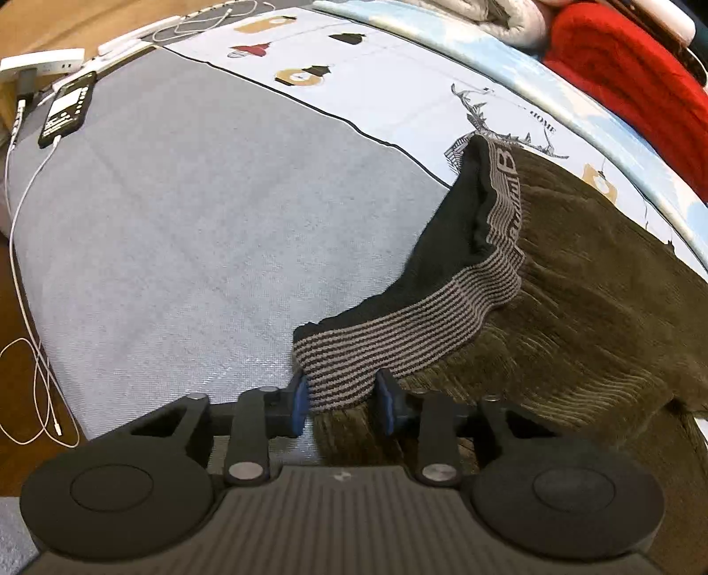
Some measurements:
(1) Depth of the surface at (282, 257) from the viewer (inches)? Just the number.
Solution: 9.1
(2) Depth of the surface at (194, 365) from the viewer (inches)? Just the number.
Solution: 7.4
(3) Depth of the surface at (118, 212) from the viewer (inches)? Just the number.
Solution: 9.2
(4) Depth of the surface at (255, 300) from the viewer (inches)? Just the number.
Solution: 8.4
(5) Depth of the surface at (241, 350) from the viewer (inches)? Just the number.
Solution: 7.7
